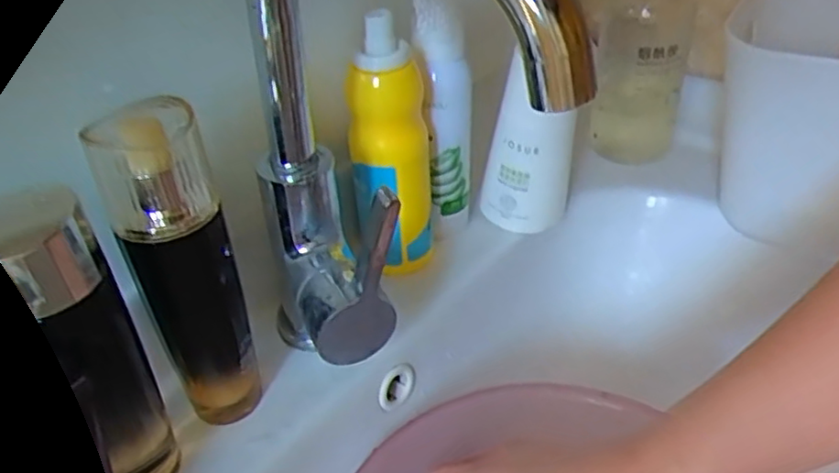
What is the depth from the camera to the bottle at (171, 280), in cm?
31.5
